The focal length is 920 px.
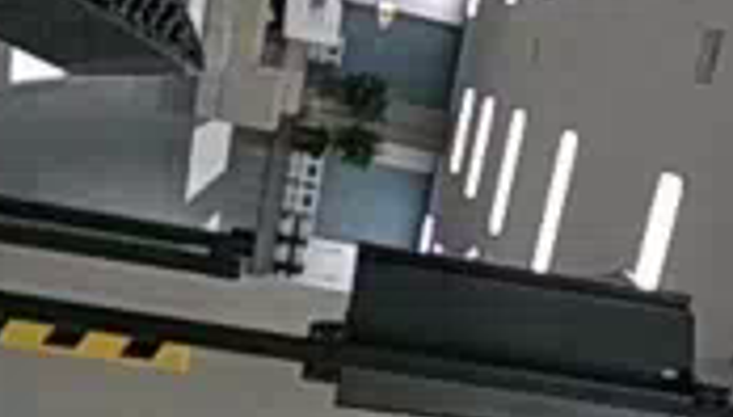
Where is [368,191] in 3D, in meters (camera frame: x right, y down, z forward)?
(0.060, -0.167, 10.124)

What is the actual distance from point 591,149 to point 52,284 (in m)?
4.049

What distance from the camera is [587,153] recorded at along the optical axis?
5883 mm

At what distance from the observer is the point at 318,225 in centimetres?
1017.6

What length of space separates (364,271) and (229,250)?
85.4cm

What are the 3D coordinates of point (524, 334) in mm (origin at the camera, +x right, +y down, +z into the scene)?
(306, 244, 1732)

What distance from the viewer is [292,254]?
10.268 metres

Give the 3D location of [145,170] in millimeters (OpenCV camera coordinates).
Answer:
(-1138, -183, 5167)

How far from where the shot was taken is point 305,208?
10072 millimetres

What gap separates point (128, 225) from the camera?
2661mm

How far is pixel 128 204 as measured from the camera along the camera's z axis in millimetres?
4919

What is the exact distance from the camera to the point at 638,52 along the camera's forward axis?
204.47 inches

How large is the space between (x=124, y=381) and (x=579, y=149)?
4356mm

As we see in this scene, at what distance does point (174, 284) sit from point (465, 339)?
109.0 cm

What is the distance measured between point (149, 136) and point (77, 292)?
8.988 ft

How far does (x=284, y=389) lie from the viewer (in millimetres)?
2408

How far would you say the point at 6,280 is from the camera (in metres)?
2.503

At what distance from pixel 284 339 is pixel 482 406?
0.420 m
